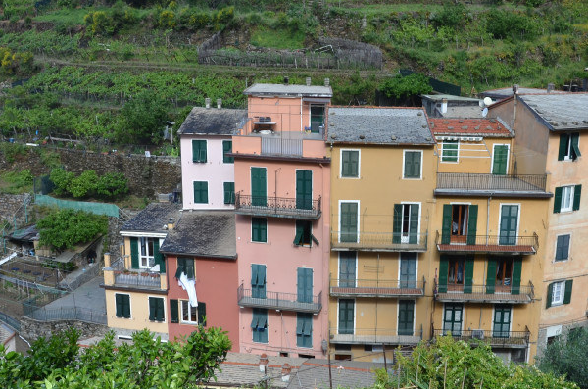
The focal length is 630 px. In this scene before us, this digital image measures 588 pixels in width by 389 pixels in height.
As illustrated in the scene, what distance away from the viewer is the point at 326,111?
893 inches

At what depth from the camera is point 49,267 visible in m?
32.6

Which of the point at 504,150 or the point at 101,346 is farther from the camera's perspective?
the point at 504,150

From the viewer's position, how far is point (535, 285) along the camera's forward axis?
20.8 meters

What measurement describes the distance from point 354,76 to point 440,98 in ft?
34.9

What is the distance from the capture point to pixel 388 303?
21.5 metres

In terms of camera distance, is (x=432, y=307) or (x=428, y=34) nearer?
(x=432, y=307)

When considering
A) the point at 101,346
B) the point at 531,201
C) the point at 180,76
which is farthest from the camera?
the point at 180,76

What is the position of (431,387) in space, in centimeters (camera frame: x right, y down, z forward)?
(310, 434, 1368)

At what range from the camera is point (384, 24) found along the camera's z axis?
4370cm

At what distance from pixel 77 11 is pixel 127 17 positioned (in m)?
8.74

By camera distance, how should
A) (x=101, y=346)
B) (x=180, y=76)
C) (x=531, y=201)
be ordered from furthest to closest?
(x=180, y=76)
(x=531, y=201)
(x=101, y=346)

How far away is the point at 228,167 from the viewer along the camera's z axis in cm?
2603

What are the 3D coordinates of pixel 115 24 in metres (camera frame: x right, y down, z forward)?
(-13.59, -12.97, 50.41)

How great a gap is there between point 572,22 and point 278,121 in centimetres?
3131

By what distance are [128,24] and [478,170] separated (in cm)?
3668

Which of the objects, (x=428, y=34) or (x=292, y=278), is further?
(x=428, y=34)

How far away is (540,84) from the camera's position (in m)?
38.5

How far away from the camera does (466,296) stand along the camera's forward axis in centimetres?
2061

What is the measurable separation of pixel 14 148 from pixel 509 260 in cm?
3185

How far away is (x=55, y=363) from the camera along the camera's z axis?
969 cm

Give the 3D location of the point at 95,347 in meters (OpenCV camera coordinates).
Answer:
(-3.03, 2.36, 9.87)

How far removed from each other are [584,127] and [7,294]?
27698mm
